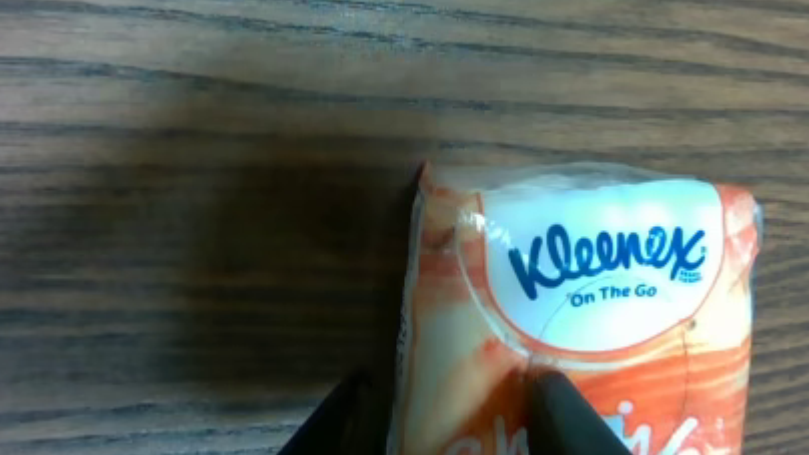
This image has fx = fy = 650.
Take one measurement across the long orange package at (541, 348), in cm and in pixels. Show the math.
Real size ~ 5.5 cm
Edge pixels: (401, 336), (748, 367)
Size in the image = sqrt((748 - 401)**2 + (367 - 336)**2) = 348 px
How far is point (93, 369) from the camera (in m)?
0.101
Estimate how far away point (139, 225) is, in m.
0.101
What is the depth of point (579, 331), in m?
0.091
